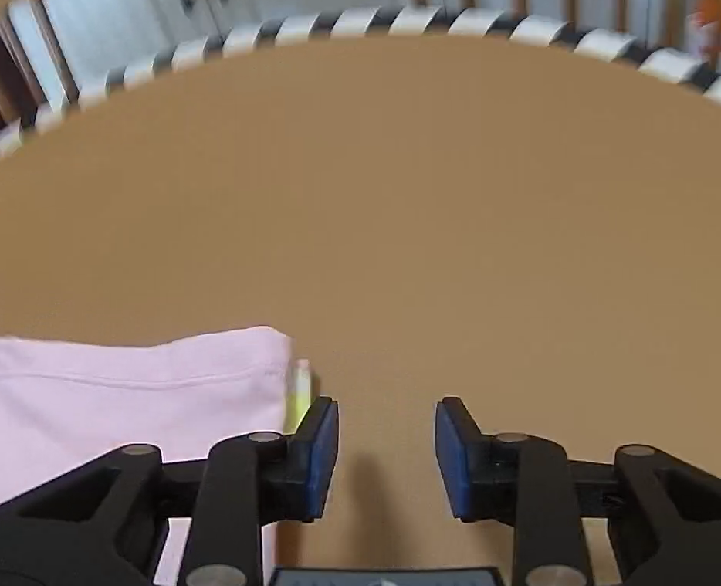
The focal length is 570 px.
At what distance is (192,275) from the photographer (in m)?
0.278

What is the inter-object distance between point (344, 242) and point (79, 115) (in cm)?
30.3

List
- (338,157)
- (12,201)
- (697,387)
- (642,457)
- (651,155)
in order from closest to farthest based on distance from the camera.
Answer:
(642,457), (697,387), (651,155), (338,157), (12,201)

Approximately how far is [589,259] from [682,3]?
94.0 centimetres

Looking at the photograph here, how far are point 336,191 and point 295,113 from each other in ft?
0.279

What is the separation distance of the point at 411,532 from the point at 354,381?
0.065 meters

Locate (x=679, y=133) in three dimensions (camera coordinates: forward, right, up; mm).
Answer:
(271, 174, 87)

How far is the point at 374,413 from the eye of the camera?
213 millimetres

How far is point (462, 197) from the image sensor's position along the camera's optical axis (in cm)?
27.2

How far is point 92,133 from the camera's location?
397 mm

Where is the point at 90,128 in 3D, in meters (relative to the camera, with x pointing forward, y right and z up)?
(0.404, -0.214, 0.127)

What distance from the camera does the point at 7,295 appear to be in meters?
0.303

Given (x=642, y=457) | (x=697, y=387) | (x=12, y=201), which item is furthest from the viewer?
(x=12, y=201)

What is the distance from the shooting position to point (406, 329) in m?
0.233

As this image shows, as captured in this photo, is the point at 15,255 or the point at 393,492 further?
the point at 15,255

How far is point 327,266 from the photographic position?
0.263m

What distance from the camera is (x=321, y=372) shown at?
22.9 cm

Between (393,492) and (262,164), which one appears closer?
(393,492)

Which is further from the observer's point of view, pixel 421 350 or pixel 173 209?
pixel 173 209

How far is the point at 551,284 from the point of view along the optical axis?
23.1 cm

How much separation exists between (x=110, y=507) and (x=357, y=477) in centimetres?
13.7

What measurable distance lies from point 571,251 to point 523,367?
62mm

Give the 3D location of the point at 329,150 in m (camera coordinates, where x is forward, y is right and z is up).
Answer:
(0.316, -0.018, 0.080)
